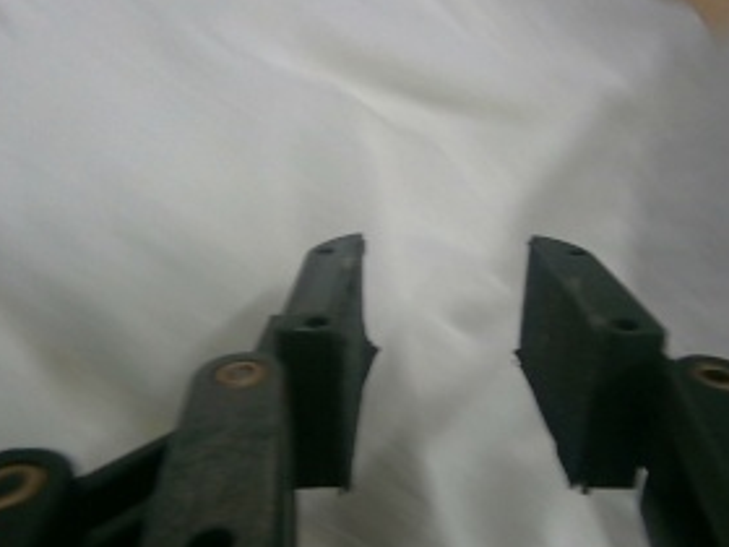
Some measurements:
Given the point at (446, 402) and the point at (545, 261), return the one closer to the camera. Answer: The point at (545, 261).
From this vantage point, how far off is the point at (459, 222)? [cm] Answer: The camera is 21.6 centimetres from the point at (459, 222).
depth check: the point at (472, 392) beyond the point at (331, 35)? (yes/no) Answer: No
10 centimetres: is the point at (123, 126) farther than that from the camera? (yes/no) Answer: Yes
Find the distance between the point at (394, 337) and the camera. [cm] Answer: It's 18.3 centimetres away.
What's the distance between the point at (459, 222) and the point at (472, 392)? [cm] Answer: Approximately 7.0 centimetres.
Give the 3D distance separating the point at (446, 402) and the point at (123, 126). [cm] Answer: Around 15.0 centimetres.
